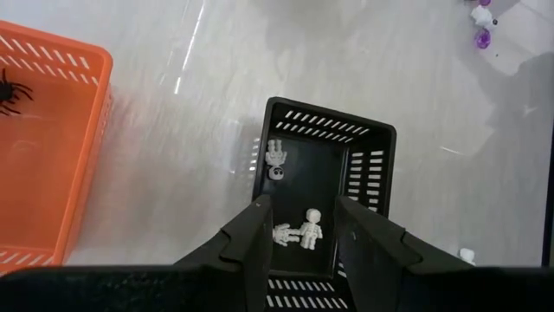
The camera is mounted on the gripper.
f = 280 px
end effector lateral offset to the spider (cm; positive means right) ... -20
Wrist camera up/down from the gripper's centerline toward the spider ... up
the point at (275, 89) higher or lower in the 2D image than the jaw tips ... higher
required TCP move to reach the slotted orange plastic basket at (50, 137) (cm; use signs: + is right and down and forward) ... -18, 0, 10
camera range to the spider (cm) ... 20
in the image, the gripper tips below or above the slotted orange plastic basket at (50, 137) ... below
